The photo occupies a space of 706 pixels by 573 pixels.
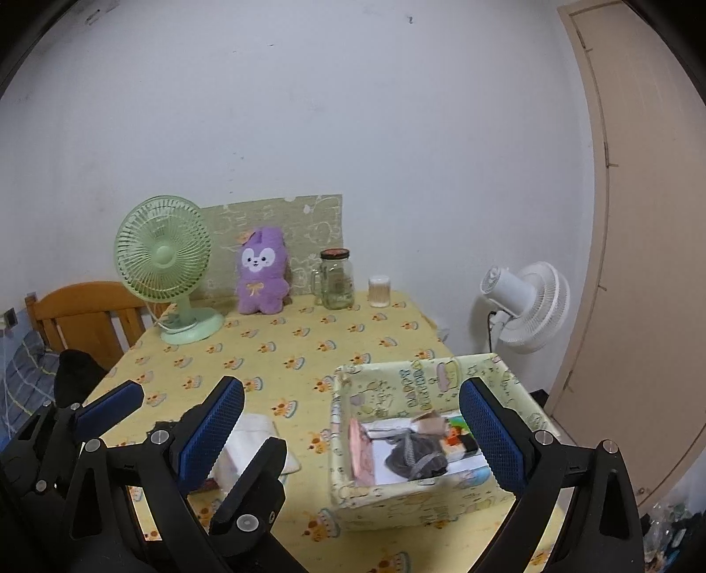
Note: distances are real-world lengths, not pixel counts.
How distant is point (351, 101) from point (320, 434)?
2.483 feet

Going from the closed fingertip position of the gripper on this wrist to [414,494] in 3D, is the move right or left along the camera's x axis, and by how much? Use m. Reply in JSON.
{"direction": "right", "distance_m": 0.043}

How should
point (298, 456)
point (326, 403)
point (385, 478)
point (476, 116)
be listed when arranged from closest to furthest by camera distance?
point (385, 478)
point (298, 456)
point (326, 403)
point (476, 116)

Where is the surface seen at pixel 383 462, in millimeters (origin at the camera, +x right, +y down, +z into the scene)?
(36, 175, 262)

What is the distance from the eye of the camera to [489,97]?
0.588 meters

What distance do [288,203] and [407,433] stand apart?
0.622 m

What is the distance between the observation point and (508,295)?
0.652 meters

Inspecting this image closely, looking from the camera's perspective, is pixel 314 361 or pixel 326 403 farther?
pixel 314 361

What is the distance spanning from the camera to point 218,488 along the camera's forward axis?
0.220 meters

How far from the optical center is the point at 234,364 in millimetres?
456

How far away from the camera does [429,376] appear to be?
0.292 metres

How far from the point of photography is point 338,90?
564 millimetres

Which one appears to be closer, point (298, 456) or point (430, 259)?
point (298, 456)

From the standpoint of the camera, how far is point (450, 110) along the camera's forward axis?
608 mm

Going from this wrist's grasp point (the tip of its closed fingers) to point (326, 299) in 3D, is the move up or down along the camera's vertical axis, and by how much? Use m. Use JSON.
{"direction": "up", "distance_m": 0.045}

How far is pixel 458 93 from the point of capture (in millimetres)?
584

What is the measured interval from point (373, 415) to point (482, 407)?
23.9 centimetres

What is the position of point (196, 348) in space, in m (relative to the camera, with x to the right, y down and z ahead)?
(-0.328, 0.096, 0.504)

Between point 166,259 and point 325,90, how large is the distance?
57.9cm

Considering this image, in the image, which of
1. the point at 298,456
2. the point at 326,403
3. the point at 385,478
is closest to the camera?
the point at 385,478

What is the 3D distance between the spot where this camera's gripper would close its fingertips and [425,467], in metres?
0.165

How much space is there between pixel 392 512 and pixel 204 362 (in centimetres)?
43.5

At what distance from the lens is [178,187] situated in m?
0.602

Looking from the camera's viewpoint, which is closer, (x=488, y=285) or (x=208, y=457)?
(x=208, y=457)

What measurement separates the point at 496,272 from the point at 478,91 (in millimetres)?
577

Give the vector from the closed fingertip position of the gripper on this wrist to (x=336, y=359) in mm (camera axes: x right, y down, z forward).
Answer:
(-26, 62, 341)

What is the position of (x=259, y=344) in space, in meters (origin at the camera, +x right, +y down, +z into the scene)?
(-0.184, 0.083, 0.521)
